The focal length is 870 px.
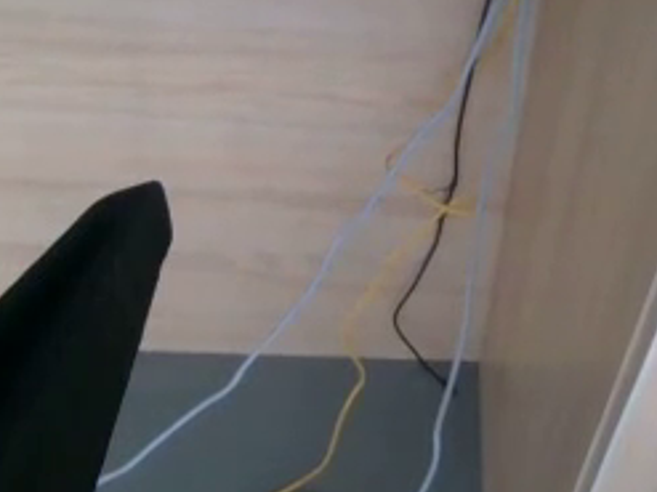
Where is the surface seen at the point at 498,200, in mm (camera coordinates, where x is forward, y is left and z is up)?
(1000, -199, 50)

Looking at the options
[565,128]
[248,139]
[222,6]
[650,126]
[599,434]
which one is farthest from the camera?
[248,139]

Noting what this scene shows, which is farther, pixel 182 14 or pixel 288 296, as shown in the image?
pixel 288 296

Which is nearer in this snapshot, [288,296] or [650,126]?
[650,126]

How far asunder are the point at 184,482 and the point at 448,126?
0.582 meters

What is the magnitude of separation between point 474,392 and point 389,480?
17.3 centimetres

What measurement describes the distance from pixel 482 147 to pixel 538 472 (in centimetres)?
37.3

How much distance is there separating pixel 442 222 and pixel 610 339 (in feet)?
1.785

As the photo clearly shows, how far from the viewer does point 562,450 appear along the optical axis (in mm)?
634

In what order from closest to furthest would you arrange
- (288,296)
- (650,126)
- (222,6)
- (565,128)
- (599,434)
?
(650,126)
(599,434)
(565,128)
(222,6)
(288,296)

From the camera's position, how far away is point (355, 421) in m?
1.206

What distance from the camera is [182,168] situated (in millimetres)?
1053

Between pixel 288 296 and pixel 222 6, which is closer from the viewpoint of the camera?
pixel 222 6

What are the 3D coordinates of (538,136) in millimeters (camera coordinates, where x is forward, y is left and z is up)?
(794, -195, 99)

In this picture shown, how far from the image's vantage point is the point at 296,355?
1283 millimetres

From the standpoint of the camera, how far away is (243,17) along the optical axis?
900 mm

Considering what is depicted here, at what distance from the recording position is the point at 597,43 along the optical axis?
58.3cm

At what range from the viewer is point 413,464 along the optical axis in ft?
3.814

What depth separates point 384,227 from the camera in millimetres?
1081

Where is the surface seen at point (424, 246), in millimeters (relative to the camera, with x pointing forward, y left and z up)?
(1092, -123, -3)

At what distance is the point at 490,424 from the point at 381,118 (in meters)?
0.392

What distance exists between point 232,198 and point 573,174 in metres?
0.525

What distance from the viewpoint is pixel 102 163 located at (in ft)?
3.488
